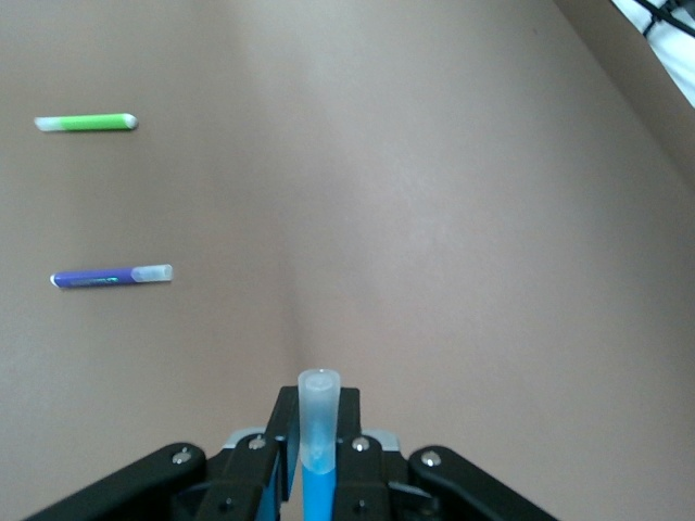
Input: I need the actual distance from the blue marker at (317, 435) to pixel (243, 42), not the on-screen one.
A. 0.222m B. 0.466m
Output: B
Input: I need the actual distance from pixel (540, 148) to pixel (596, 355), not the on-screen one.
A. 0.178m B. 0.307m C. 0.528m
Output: A
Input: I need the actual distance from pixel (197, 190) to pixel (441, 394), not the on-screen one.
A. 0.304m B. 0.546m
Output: A
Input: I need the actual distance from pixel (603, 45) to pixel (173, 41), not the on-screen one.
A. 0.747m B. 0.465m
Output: B
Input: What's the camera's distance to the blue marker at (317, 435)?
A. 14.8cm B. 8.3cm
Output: A
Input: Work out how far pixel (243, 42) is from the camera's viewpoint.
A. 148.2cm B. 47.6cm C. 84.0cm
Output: B
